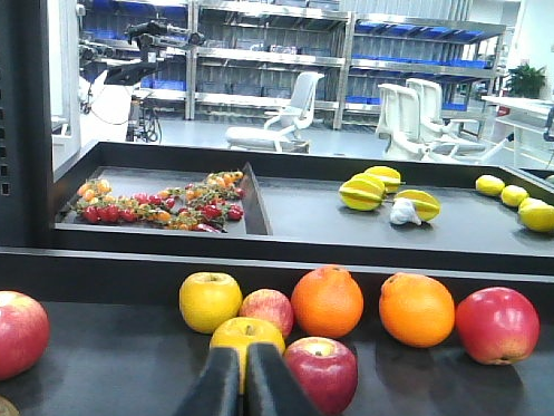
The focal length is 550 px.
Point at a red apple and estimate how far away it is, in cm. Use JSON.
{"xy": [320, 375], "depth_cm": 54.3}
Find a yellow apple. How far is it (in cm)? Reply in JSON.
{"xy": [246, 332], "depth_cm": 59.5}
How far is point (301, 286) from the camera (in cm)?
72.2
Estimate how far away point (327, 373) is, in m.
0.543
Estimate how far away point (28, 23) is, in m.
0.708
